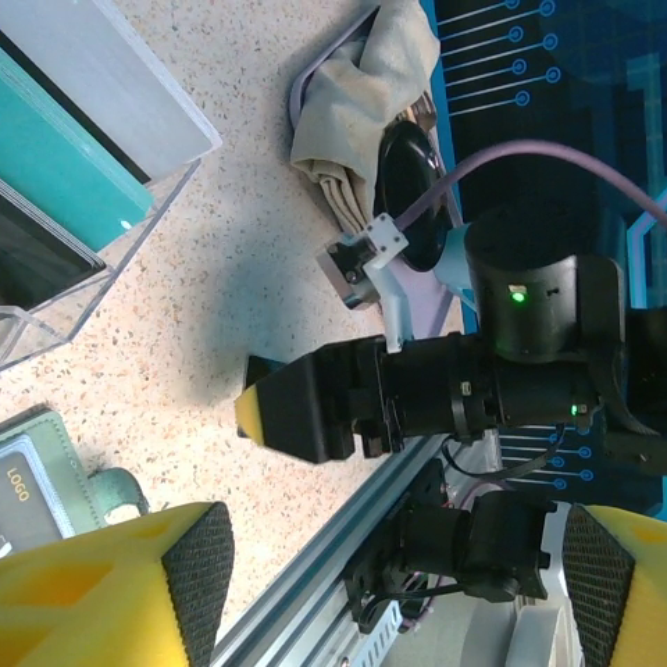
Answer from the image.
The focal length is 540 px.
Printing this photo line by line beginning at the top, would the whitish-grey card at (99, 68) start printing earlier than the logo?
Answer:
Yes.
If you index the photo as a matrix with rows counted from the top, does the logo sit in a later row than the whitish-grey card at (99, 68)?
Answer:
Yes.
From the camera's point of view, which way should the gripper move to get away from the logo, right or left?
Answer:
Right.
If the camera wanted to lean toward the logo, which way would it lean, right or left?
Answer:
Left.
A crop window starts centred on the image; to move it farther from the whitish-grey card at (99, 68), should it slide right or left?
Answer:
Right.
